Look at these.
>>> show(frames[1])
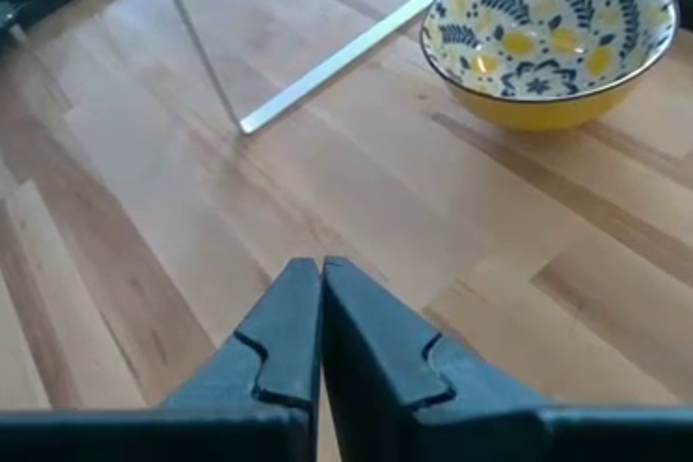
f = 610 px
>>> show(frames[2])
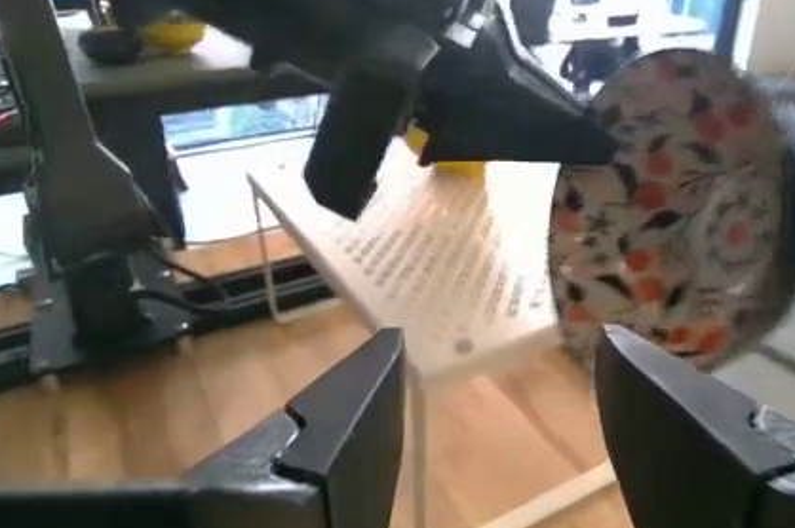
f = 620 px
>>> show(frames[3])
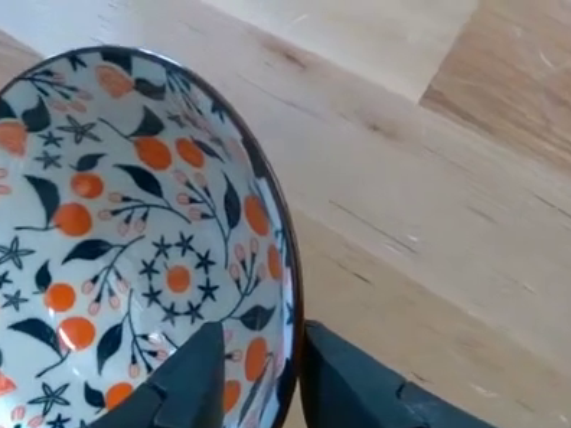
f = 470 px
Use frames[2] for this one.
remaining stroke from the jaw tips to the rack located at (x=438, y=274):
24.6 cm
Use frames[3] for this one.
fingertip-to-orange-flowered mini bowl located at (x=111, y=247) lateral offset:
4.7 cm left
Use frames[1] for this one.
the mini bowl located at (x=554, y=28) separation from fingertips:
30.7 cm
